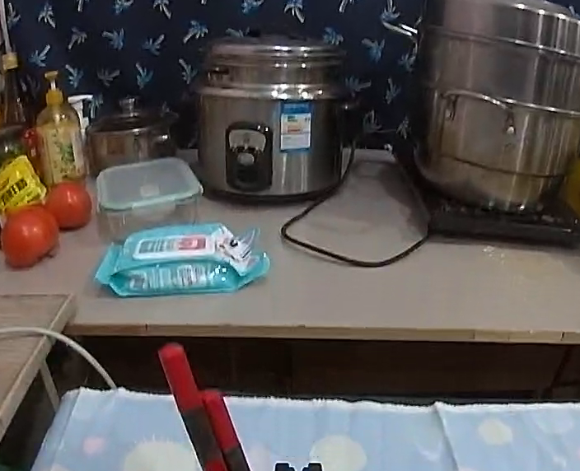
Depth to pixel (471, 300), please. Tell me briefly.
Looking through the camera, pixel (471, 300) is about 0.578 m away.
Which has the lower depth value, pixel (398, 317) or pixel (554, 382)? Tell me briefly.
Between pixel (398, 317) and pixel (554, 382), the lens is nearest to pixel (398, 317).
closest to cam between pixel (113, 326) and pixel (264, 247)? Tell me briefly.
Of pixel (264, 247) and pixel (113, 326), the one nearer the lens is pixel (113, 326).
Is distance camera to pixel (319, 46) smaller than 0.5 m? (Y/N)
N
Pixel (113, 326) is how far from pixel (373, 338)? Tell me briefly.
Straight-line distance, pixel (373, 338) to pixel (113, 326): 0.284 m.
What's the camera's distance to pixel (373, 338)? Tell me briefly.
In camera coordinates, pixel (373, 338) has a depth of 0.528 m.
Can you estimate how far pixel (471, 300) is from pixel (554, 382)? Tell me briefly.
The 3D distance between pixel (554, 382) and pixel (471, 300) comes to 0.292 m.
